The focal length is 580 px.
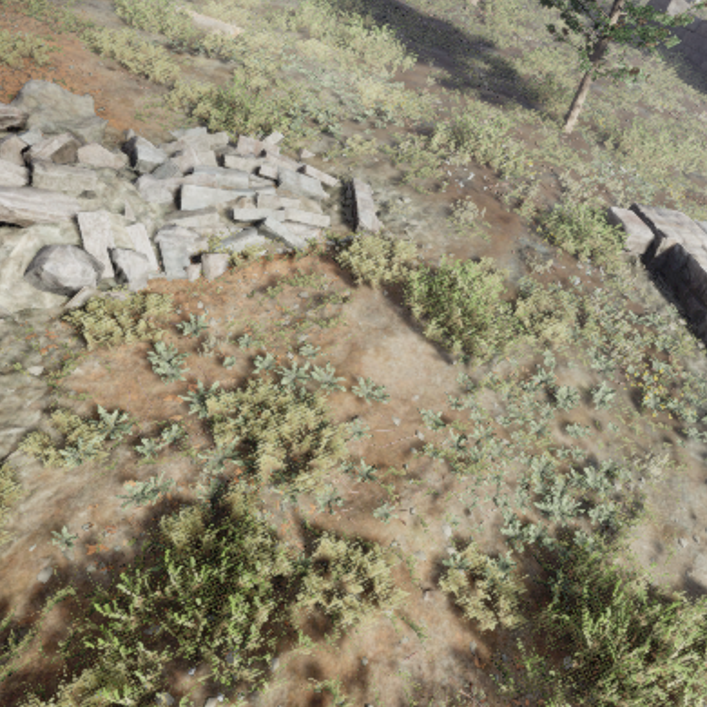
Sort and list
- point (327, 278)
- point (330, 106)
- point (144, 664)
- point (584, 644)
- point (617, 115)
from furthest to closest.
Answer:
point (617, 115)
point (330, 106)
point (327, 278)
point (584, 644)
point (144, 664)

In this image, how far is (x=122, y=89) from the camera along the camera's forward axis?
1003cm

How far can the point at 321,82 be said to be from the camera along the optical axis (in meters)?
11.8

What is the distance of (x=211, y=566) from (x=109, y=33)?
414 inches

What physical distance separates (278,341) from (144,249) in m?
2.06

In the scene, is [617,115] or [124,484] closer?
[124,484]

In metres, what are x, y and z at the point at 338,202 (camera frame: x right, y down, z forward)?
(-0.20, -2.41, 9.13)

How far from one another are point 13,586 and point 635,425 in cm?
670

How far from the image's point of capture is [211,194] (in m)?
8.11

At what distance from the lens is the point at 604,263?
907 centimetres

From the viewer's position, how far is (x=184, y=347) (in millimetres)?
6839

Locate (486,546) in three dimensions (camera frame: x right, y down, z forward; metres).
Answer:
(1.36, 1.91, 5.84)

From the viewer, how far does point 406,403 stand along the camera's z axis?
264 inches

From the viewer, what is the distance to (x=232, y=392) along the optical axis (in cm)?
631

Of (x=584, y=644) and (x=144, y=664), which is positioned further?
(x=584, y=644)

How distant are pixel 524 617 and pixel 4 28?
11825 millimetres

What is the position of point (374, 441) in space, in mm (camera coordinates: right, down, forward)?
(262, 915, 6328)

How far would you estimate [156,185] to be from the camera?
314 inches

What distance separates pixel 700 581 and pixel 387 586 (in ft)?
11.5

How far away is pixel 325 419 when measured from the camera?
20.8 ft

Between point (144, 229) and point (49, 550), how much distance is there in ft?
12.5

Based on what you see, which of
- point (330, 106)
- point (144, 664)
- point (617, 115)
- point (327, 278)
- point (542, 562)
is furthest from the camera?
point (617, 115)

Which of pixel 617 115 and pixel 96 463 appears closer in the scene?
pixel 96 463
